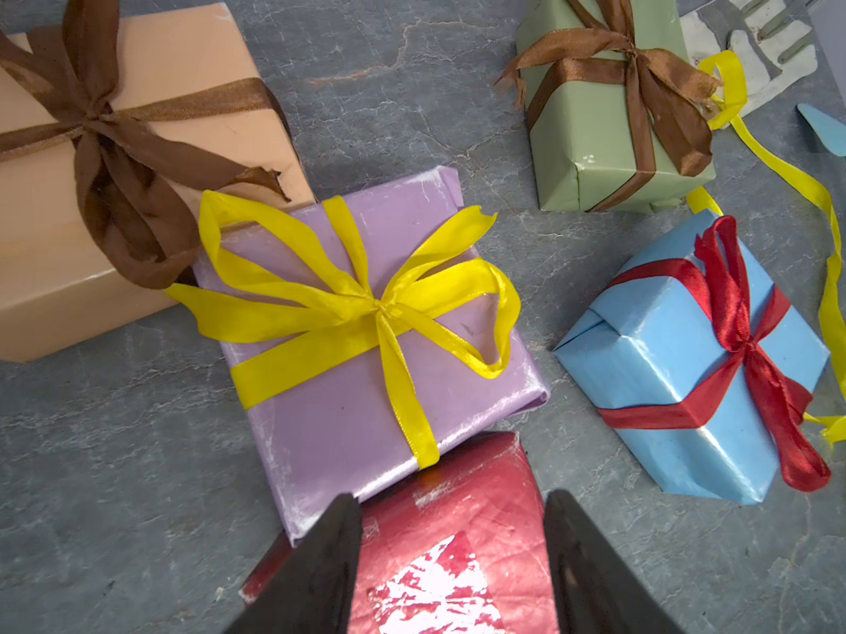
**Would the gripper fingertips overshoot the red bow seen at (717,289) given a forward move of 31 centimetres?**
yep

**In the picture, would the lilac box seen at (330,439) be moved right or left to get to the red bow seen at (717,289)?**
right

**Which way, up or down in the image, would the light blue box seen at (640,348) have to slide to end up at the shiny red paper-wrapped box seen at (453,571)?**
down

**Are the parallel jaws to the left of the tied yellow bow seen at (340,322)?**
nope

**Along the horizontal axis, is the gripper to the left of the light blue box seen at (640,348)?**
yep

